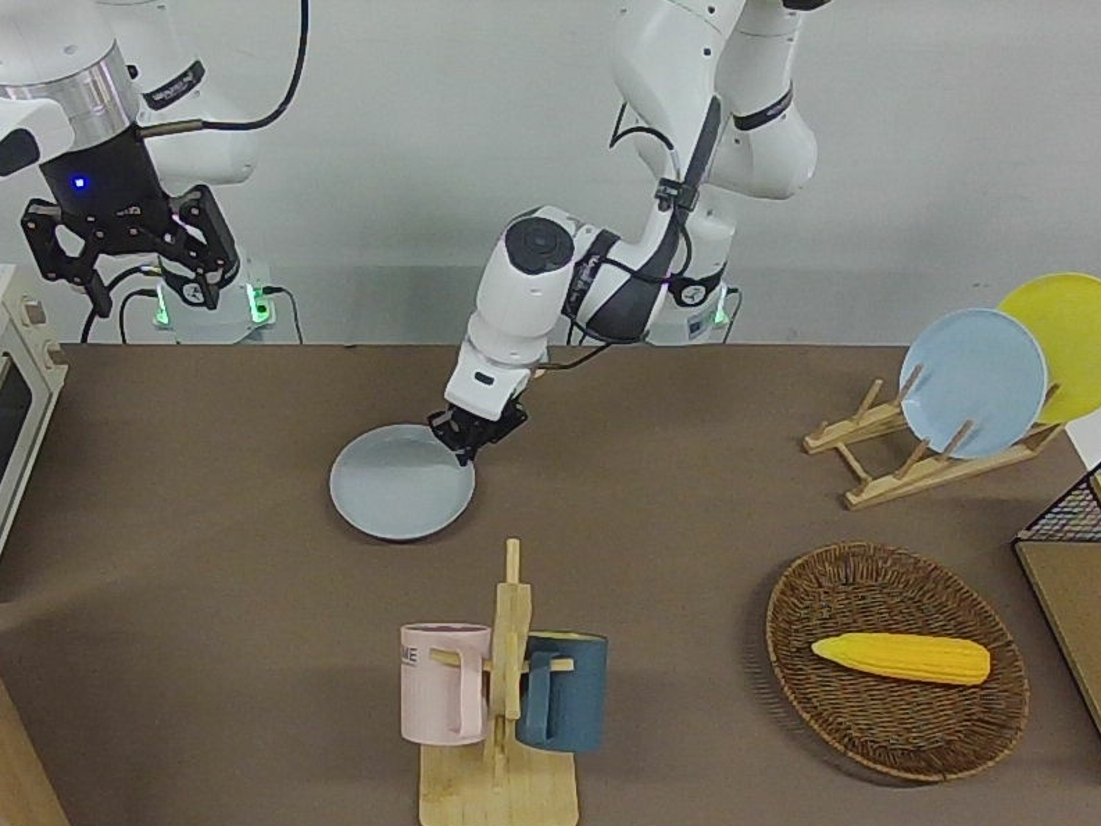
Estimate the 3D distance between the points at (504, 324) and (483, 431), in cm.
21.1
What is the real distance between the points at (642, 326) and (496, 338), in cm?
15.8
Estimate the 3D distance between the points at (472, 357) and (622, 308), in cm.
16.5
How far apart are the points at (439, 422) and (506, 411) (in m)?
0.084
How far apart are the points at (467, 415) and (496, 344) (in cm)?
13.9
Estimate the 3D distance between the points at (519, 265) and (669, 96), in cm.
22.7
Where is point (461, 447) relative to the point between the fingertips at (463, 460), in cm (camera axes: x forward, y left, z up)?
-4.2, 0.2, 1.4
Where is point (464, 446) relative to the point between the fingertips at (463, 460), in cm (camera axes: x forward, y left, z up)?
-4.9, -0.1, 1.5
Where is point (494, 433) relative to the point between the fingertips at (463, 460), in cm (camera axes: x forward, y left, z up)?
-4.4, -4.0, 3.1
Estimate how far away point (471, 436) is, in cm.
104.3
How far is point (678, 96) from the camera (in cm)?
83.3
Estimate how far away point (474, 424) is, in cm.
101.8
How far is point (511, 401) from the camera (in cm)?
98.4
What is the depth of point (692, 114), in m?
0.838
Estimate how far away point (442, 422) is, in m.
1.020
